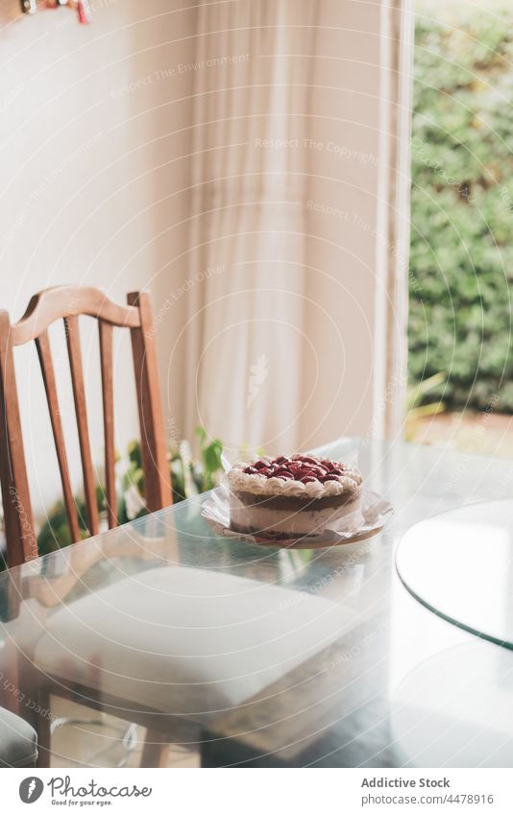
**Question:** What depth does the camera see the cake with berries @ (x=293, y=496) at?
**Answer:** From the viewpoint of this photo, the cake with berries @ (x=293, y=496) is 2.11 m away.

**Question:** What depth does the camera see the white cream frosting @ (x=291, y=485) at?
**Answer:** From the viewpoint of this photo, the white cream frosting @ (x=291, y=485) is 2.11 m away.

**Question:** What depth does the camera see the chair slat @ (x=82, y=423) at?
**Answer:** From the viewpoint of this photo, the chair slat @ (x=82, y=423) is 2.73 m away.

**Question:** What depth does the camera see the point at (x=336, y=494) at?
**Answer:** From the viewpoint of this photo, the point at (x=336, y=494) is 2.12 m away.

